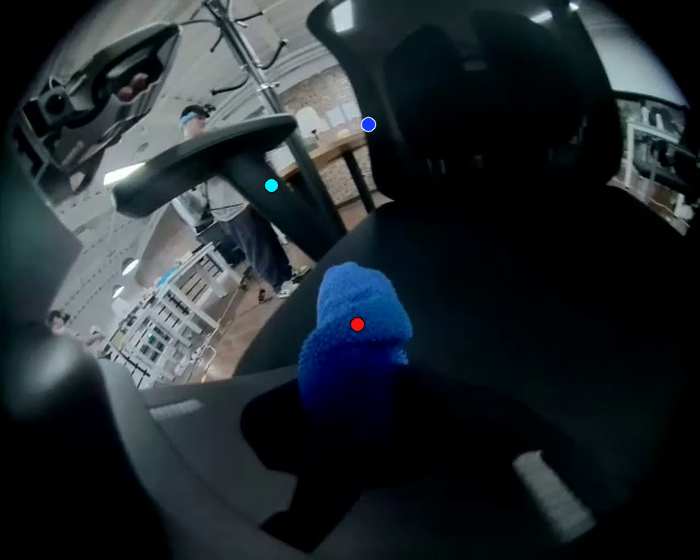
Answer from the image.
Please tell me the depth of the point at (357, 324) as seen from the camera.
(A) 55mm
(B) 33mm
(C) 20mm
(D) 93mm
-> A
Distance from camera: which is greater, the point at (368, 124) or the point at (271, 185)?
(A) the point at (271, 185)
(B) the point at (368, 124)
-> B
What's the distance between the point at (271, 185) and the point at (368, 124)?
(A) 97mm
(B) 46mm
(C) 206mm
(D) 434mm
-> C
